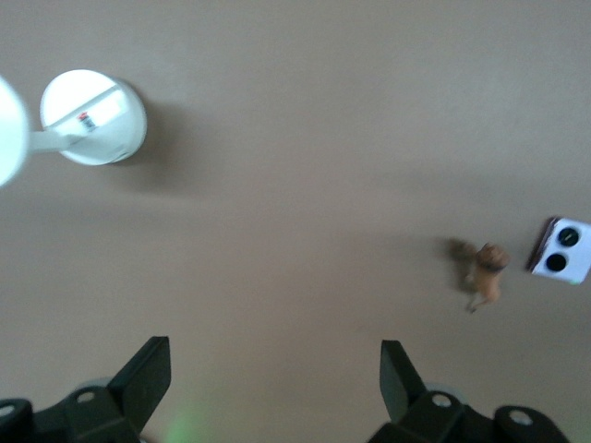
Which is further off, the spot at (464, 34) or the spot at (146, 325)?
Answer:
the spot at (146, 325)
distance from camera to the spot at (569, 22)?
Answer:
44.0 cm
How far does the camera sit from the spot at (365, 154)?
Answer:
49.1 cm
